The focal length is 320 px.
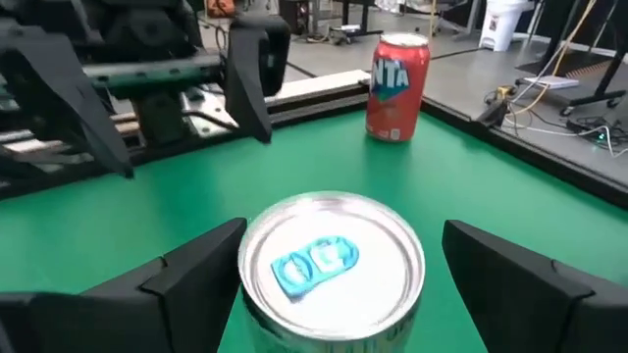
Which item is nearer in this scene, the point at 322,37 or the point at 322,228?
the point at 322,228

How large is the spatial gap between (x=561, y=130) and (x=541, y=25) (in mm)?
2320

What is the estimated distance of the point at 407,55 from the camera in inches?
13.86

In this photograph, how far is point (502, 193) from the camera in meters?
0.33

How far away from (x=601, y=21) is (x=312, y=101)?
375.9cm

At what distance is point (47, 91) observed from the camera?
149mm

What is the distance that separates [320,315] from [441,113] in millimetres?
460

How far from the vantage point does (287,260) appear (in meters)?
0.09

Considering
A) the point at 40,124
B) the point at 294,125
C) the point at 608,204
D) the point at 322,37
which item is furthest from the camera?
the point at 322,37

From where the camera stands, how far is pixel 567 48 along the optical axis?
3145mm

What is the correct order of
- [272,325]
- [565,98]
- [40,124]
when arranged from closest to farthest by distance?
[272,325] → [40,124] → [565,98]

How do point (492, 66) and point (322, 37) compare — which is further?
point (322, 37)

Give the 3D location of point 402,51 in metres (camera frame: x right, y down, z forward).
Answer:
(0.094, -0.140, 0.353)

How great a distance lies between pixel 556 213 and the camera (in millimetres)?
309

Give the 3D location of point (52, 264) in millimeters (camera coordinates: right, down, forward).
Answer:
(-213, 70, 253)

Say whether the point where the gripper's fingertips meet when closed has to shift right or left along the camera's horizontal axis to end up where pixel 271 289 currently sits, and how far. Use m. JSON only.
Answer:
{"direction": "left", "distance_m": 0.022}

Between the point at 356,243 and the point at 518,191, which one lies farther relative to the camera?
the point at 518,191

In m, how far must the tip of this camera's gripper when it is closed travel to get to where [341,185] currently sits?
0.23

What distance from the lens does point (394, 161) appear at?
15.10 inches

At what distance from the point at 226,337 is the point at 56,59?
183 mm

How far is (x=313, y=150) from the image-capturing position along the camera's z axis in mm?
400

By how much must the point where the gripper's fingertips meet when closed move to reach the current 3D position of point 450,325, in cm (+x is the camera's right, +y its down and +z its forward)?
(7.9, 8.2, 10.5)

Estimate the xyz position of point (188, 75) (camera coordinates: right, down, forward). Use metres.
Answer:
(-0.091, -0.071, 0.222)

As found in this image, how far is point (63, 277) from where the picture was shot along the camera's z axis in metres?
0.24

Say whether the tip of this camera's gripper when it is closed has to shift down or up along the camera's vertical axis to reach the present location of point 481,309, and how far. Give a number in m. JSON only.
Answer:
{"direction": "down", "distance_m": 0.018}

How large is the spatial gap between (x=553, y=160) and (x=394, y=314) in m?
0.38

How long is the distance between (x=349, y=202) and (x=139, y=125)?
1.171 ft
